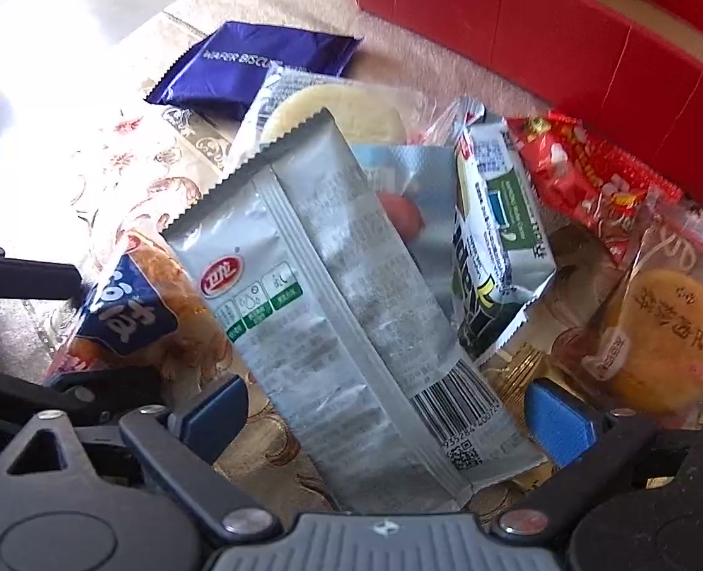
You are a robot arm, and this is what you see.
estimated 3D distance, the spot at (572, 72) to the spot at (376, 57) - 108mm.
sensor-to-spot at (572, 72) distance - 188mm.
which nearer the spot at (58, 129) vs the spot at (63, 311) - The spot at (63, 311).
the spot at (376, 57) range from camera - 241mm.
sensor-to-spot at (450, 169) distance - 156mm.
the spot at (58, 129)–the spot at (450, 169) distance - 256mm.
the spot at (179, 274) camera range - 173mm.
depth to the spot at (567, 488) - 62mm.
